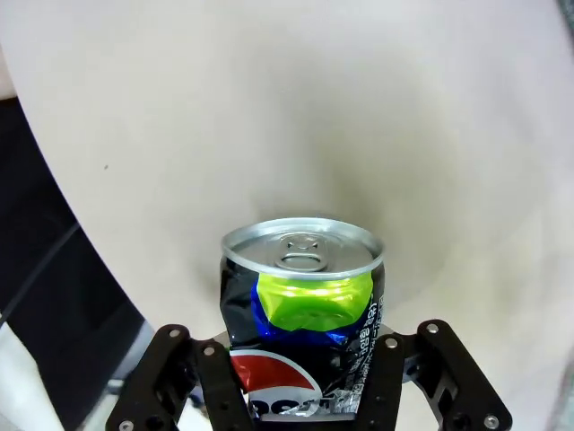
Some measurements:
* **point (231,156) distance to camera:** 136 millimetres
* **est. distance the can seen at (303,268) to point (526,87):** 114 millimetres
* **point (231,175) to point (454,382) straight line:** 118 millimetres
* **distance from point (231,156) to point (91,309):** 221 millimetres
